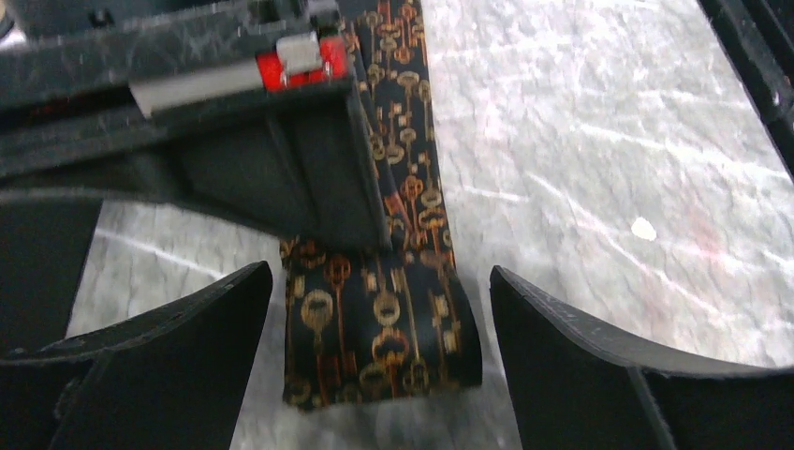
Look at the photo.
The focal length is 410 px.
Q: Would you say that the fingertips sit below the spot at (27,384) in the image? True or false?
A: False.
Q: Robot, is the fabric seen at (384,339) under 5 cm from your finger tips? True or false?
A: True.
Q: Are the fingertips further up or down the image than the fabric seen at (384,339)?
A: Up.
